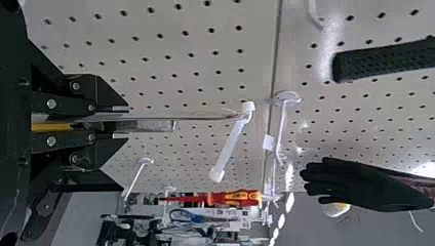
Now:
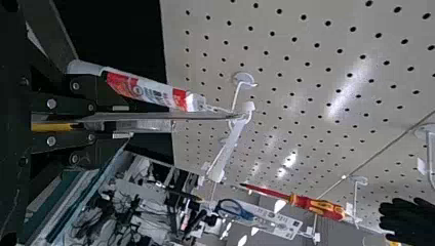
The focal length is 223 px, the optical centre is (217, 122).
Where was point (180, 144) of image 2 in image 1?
[113, 173]
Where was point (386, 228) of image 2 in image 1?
[313, 195]
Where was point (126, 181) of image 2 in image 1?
[141, 204]
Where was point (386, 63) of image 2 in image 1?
[192, 53]
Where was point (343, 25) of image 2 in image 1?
[125, 36]
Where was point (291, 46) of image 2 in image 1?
[106, 68]
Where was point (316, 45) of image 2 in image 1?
[126, 59]
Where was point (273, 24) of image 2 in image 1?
[73, 55]
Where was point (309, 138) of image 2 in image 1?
[202, 136]
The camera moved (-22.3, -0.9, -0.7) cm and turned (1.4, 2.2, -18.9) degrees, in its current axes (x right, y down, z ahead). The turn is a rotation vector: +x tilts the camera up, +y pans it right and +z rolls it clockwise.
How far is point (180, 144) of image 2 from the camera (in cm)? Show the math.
Match in image 1: (113, 173)
Lens distortion: small
Without the rotation = (113, 173) rotated by (-1.4, -2.2, 18.9) degrees = (90, 141)
Parallax in x = 90 - 180 = -90 px
Pixels from centre = 90 - 217 = -127 px
Depth = (focal length * move right - pixels from centre * move ahead) / parallax = (223 * (-22.3) - (-127) * (-0.7)) / (-90) = (-4972.9 - 88.9) / (-90) = -5061.8 / (-90) = 56.2 cm
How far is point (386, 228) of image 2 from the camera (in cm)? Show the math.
Match in image 1: (313, 195)
Lens distortion: small
Without the rotation = (313, 195) rotated by (-1.4, -2.2, 18.9) degrees = (275, 226)
Parallax in x = 275 - 386 = -111 px
Pixels from centre = 275 - 217 = 58 px
Depth = (focal length * move right - pixels from centre * move ahead) / parallax = (223 * (-22.3) - 58 * (-0.7)) / (-111) = (-4972.9 - (-40.6)) / (-111) = -4932.3 / (-111) = 44.4 cm
